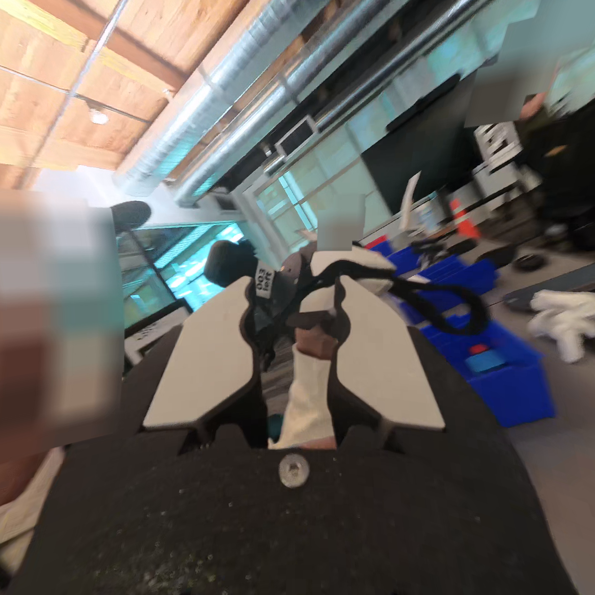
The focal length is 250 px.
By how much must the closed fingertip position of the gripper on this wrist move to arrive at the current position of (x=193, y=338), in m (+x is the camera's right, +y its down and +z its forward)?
(-0.035, 0.024, -0.058)

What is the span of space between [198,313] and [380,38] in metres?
5.380

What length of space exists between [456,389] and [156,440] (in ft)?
0.257

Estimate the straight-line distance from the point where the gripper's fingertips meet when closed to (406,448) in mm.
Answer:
100

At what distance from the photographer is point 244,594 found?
0.118ft

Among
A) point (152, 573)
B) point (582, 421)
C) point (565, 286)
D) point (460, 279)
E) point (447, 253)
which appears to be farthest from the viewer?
point (447, 253)

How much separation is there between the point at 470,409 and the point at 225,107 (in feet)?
11.017

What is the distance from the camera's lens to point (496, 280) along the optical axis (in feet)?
2.639

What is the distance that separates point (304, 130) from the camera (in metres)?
4.081

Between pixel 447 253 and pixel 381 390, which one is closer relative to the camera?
pixel 381 390

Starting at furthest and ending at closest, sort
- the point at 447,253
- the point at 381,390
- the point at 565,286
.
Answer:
the point at 447,253 > the point at 565,286 > the point at 381,390

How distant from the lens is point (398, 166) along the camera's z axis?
11.052 ft

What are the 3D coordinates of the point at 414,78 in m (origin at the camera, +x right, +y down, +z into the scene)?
(1.849, -3.455, 3.934)

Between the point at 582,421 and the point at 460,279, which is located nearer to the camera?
the point at 582,421

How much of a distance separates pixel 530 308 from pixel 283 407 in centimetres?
205.9

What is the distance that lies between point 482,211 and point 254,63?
3785 mm

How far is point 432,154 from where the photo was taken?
3.202m

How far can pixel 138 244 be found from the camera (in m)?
1.663

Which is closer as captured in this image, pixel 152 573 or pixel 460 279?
pixel 152 573

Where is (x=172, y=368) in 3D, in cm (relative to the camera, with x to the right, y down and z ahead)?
(-3.8, 2.1, 7.5)

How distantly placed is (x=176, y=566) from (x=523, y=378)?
44.2 centimetres

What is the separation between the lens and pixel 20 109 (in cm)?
220.0

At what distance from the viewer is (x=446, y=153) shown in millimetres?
3157

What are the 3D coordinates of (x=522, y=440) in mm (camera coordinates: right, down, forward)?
(310, 197, 344)

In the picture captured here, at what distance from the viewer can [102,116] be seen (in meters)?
2.402

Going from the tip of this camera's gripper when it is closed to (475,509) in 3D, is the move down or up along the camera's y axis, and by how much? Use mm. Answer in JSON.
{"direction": "down", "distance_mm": 48}

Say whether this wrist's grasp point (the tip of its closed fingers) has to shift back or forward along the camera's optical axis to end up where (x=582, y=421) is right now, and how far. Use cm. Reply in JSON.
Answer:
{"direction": "forward", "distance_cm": 18.2}
